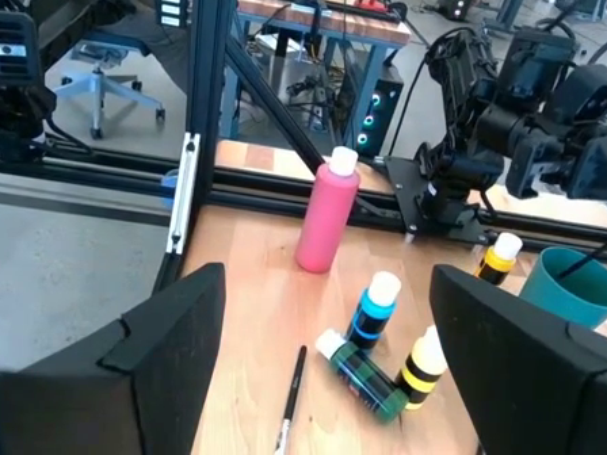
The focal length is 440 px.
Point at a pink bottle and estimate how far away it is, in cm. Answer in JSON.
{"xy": [338, 179], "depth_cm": 48.0}
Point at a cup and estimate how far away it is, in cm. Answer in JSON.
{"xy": [554, 297], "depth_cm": 43.4}
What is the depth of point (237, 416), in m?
0.392
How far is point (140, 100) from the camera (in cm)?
247.6
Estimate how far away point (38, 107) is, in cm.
55.8
